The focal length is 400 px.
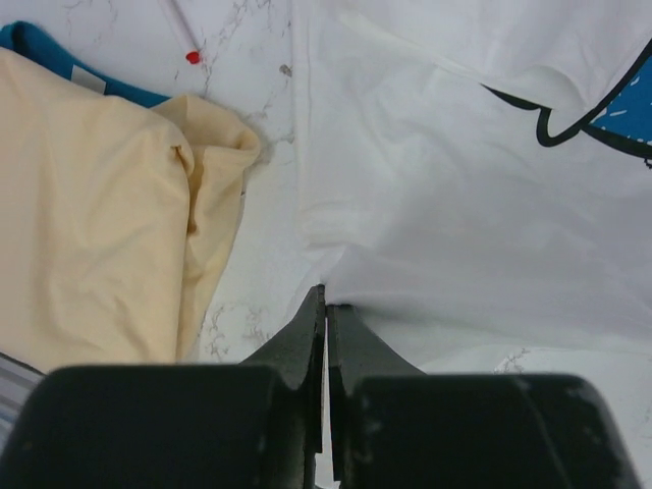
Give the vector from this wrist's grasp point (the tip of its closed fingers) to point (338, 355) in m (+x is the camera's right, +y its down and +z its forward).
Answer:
(0.003, 0.004, -0.066)

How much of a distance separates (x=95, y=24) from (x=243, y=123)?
148 mm

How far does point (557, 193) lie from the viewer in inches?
9.82

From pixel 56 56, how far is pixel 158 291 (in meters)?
0.212

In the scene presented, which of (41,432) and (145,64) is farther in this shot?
(145,64)

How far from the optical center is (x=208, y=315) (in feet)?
1.063

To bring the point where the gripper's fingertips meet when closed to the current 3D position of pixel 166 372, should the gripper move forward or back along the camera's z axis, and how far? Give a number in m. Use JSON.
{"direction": "back", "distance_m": 0.115}

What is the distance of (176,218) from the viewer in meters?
0.266

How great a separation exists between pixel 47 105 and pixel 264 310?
207mm

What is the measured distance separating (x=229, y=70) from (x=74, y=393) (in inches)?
11.67

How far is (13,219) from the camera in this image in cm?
29.7

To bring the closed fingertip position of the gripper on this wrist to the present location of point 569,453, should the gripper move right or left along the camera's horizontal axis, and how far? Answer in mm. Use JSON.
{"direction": "right", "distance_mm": 20}

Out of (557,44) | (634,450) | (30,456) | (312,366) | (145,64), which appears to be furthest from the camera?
(145,64)

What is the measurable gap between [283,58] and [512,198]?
0.598 feet

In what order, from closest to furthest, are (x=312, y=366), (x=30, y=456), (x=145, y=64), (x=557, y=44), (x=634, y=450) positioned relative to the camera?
(x=30, y=456)
(x=312, y=366)
(x=557, y=44)
(x=634, y=450)
(x=145, y=64)

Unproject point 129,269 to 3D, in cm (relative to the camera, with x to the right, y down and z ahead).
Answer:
(-14.2, 1.6, 28.0)

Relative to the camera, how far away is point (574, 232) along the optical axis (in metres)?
0.250

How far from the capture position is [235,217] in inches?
11.81

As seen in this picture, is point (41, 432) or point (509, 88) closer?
point (41, 432)

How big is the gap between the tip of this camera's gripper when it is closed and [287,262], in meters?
0.154

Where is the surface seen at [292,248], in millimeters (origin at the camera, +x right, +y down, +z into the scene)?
(-29, 1, 297)

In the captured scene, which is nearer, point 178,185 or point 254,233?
point 178,185

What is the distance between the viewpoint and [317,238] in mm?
290

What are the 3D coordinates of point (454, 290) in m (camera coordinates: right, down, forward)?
(0.078, 0.028, 0.254)

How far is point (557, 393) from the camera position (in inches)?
1.28

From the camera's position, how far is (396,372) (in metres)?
0.074

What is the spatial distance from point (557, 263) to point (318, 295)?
7.69 inches
